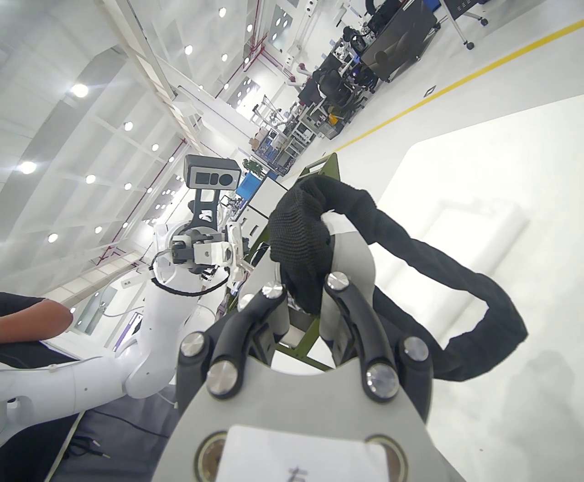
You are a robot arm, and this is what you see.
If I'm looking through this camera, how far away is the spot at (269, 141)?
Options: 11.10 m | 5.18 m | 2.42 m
5.18 m
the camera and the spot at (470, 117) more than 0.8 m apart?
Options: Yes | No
Yes
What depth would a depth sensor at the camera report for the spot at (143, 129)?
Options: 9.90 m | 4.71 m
4.71 m
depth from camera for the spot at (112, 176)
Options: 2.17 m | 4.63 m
4.63 m
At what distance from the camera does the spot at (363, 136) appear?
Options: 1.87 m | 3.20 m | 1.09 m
3.20 m
